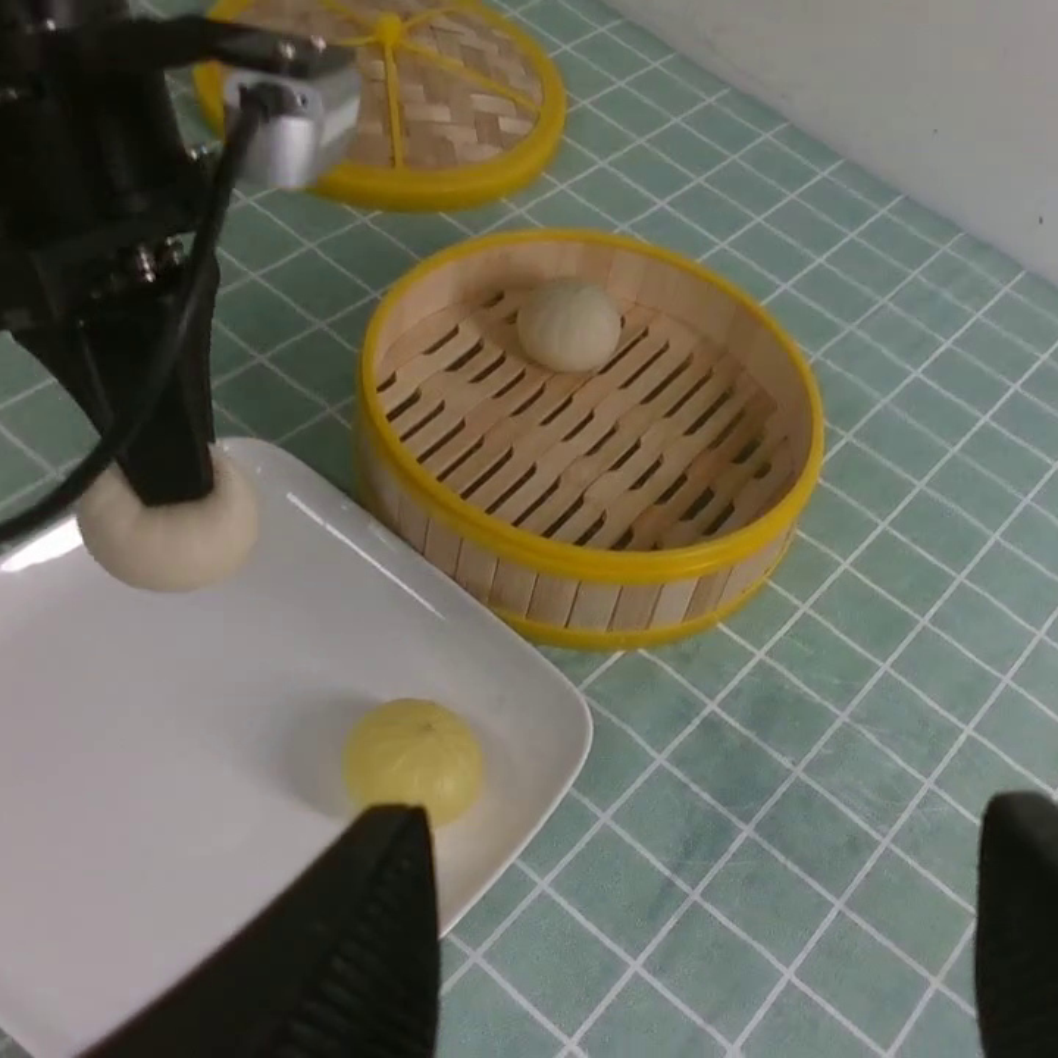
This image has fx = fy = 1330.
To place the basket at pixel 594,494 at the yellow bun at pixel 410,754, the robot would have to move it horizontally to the left in the image.
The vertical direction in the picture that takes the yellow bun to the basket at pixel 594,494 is up.
